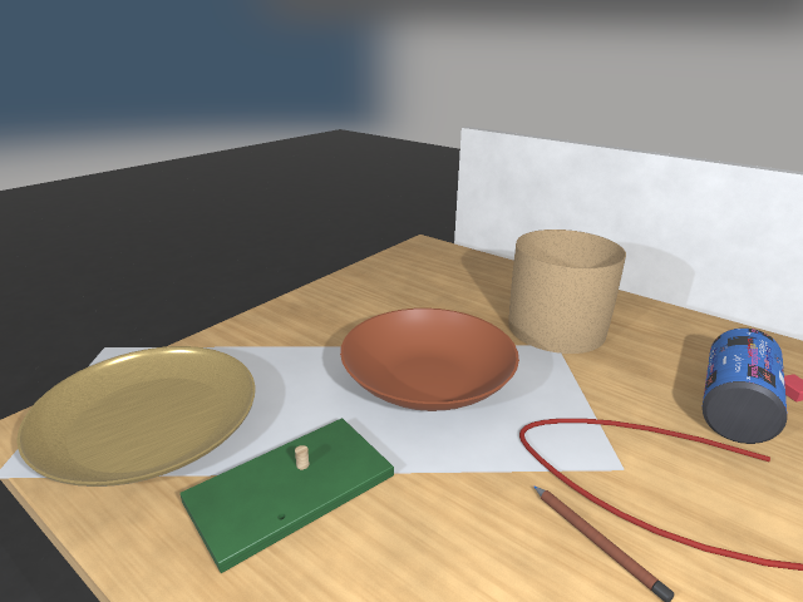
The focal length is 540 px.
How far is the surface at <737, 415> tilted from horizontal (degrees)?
90
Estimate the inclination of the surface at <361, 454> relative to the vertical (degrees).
90
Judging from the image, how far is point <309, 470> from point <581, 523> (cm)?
22.0
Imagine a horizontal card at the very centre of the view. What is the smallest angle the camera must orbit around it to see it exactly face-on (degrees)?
63
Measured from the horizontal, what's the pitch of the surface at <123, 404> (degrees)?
0
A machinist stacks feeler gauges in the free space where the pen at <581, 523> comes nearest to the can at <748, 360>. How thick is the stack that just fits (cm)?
18.3
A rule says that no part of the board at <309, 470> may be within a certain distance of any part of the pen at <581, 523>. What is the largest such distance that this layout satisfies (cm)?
11.8
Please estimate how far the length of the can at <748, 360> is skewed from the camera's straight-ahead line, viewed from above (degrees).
30
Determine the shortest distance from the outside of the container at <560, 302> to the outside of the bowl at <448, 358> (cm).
5.2
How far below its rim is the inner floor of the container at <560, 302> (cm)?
10.6
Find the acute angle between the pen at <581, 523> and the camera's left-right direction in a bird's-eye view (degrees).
54
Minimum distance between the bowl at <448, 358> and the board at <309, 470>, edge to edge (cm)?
3.4
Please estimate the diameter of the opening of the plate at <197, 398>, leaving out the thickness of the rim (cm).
19.7
